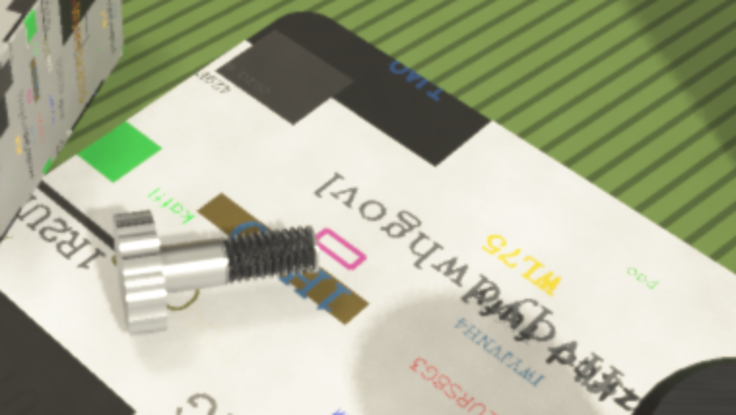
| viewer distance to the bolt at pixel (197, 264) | 44 cm |
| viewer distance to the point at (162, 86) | 52 cm |
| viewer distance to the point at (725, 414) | 30 cm |
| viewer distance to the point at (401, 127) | 52 cm |
